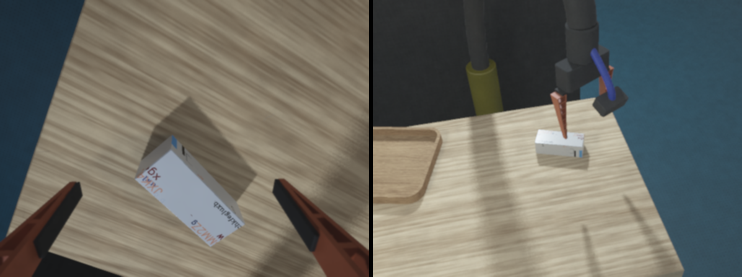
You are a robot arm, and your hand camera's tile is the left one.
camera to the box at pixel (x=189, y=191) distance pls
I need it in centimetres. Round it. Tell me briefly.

The box at pixel (x=189, y=191) sits about 21 cm away.

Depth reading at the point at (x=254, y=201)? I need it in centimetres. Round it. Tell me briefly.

The camera is 26 cm from the point at (x=254, y=201).

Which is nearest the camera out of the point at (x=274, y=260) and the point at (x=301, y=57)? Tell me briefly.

Should be the point at (x=301, y=57).

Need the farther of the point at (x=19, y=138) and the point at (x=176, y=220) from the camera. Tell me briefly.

The farther one is the point at (x=19, y=138).

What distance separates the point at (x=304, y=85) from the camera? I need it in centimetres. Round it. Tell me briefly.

That's 21 cm.

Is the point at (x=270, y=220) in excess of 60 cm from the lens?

no

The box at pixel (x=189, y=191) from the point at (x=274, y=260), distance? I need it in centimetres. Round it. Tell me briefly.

I get 18 cm.

